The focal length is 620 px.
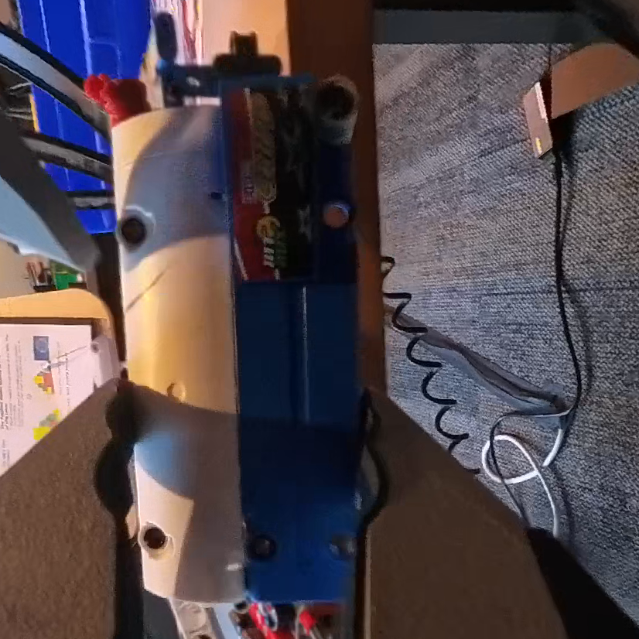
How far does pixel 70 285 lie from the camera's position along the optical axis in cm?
219.9

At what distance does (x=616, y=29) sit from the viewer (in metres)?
0.304

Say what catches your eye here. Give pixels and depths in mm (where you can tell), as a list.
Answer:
- lego sub-assembly (251, 270): 119 mm
- blue bin (74, 29)

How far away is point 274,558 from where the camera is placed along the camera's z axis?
0.121 meters

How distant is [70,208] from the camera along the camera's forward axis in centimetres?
11.9

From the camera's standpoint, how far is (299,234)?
0.121 m

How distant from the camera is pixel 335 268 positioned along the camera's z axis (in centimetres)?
12.2
